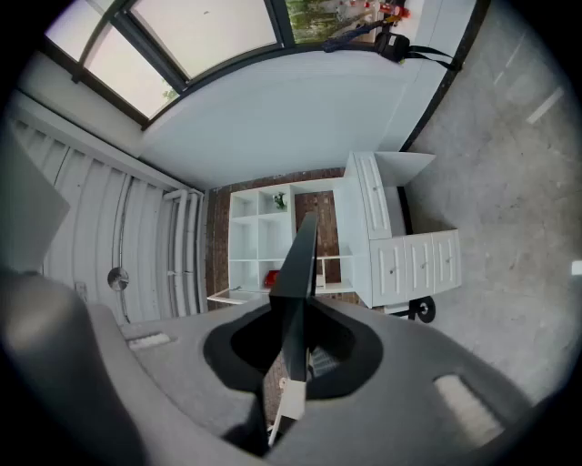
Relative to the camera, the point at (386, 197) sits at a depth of 4.6 ft.
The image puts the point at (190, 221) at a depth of 5.1 ft.
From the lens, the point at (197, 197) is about 5.6 ft away.
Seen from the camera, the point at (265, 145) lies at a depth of 4.0 ft.
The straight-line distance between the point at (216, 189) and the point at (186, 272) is 4.2 ft.
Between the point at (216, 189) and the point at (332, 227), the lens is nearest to the point at (332, 227).
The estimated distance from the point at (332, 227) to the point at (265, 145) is 3.6 ft.
